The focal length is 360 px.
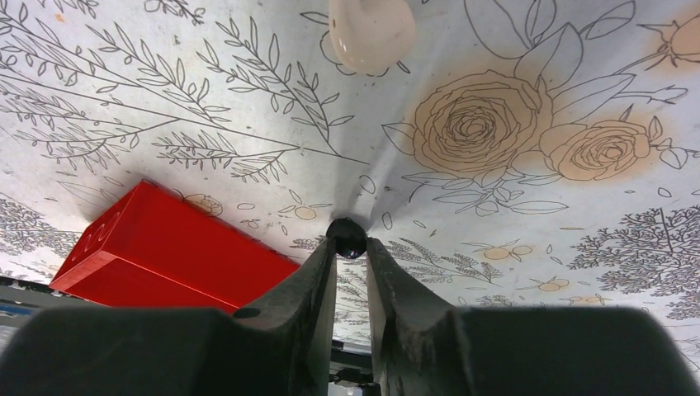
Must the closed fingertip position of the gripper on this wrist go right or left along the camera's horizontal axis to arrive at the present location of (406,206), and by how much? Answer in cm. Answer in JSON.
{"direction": "right", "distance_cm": 2.2}

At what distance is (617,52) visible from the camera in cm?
8.6

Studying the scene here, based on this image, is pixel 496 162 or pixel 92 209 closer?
pixel 496 162

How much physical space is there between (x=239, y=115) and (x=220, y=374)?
0.093 m

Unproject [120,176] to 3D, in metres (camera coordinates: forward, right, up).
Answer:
(0.144, -0.095, 0.010)

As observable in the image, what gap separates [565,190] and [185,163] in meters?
0.139

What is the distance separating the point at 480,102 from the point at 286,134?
0.199 feet

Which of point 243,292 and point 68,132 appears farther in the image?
point 243,292

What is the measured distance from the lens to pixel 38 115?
0.394 ft

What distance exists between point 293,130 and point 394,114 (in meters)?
0.033

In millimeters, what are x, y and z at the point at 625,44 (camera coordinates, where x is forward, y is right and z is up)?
(85, 65, 38)

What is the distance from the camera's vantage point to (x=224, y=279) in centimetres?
15.3

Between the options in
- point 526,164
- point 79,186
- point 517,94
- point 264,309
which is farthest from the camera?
point 79,186

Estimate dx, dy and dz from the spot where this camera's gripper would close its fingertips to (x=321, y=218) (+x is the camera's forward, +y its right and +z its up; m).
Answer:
(0.005, -0.013, 0.011)

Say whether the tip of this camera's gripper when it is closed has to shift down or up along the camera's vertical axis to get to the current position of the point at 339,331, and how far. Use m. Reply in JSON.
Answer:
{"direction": "down", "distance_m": 0.081}

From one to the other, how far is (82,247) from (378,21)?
0.157 metres

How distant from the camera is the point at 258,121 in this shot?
0.114m

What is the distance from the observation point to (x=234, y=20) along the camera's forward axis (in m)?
0.089

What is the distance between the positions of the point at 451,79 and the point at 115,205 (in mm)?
146

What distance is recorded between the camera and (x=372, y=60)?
9.3 centimetres

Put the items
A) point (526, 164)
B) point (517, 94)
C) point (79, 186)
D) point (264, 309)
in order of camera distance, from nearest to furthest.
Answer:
1. point (264, 309)
2. point (517, 94)
3. point (526, 164)
4. point (79, 186)

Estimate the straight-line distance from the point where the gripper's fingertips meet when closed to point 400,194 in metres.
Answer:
0.031

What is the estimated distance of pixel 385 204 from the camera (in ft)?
0.468

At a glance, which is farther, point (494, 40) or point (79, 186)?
point (79, 186)

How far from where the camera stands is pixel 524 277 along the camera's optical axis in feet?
0.592

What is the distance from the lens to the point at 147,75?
0.104 m

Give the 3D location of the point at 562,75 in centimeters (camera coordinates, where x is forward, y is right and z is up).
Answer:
(9.2, 5.5, 3.3)
